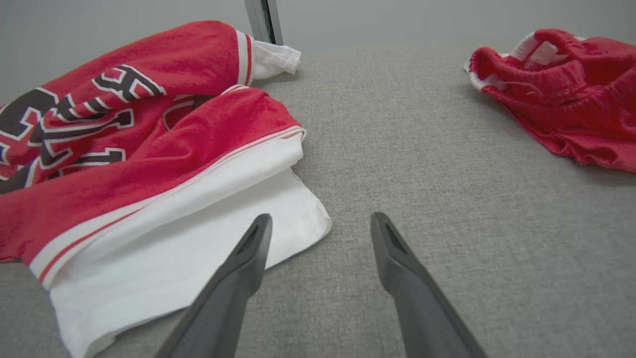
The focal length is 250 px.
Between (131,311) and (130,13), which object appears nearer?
(131,311)

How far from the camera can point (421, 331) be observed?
6.1cm

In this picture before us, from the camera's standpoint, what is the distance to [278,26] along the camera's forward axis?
1.890 feet

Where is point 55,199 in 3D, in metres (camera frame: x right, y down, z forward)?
(-0.140, 0.002, 0.127)

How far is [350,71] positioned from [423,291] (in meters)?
0.245

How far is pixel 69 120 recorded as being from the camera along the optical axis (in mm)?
144

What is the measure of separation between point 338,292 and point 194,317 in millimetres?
65

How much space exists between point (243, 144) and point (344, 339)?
119mm

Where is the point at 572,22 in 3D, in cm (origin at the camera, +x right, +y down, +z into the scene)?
(62.7, -42.8, 55.9)

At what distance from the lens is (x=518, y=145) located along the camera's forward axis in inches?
6.32

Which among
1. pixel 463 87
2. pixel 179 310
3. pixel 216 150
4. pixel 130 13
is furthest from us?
pixel 130 13

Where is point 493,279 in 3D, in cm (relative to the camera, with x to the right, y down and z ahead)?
(8.0, 3.8, 10.9)

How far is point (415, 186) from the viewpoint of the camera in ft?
0.472

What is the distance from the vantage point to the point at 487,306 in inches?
4.06

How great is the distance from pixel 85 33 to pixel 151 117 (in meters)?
0.665

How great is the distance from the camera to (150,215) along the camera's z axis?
0.126m

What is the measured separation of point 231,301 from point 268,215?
40 mm

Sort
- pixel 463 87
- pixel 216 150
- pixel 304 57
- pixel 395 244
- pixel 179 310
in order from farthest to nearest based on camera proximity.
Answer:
pixel 304 57, pixel 463 87, pixel 216 150, pixel 179 310, pixel 395 244

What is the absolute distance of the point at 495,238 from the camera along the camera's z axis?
121 mm

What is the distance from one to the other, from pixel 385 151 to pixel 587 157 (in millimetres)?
118

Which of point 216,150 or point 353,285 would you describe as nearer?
point 353,285

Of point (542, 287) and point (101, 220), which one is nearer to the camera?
point (542, 287)

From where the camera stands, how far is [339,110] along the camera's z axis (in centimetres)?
20.3
